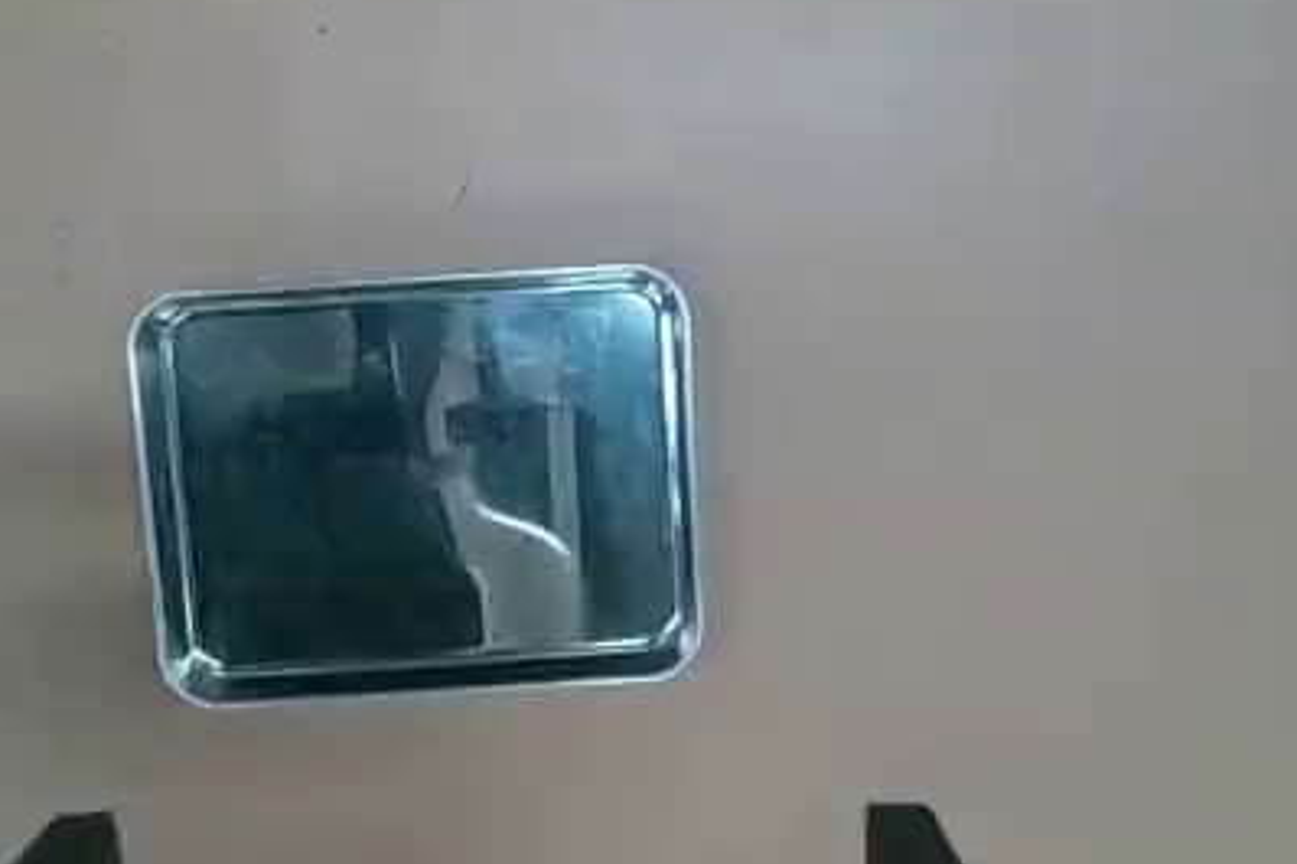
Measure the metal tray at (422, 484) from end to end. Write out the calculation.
Real size ~ 26.6 cm
Opposite edges: (146, 503), (689, 468)
Size in pixels = sqrt((689 - 146)**2 + (503 - 468)**2) = 544 px
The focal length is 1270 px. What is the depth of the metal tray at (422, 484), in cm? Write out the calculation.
Depth = focal length * real size / size in pixels = 1270 * 26.6 / 544 = 62.1 cm
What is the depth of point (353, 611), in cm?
62.5
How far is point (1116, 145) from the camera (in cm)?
61.0
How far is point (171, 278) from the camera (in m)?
0.61
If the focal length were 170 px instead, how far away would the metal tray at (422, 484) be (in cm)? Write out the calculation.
Depth = focal length * real size / size in pixels = 170 * 26.6 / 544 = 8.3 cm
